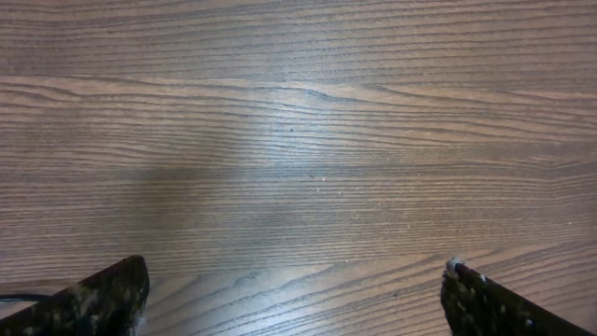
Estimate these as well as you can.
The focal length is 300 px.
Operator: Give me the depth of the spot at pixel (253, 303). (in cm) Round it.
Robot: 27 cm
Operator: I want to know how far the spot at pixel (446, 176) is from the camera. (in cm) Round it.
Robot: 30 cm
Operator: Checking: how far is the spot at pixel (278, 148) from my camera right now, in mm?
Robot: 263 mm
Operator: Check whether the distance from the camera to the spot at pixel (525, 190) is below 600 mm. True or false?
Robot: True
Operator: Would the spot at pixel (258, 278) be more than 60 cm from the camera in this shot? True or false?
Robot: False
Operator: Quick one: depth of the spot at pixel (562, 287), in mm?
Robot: 336 mm
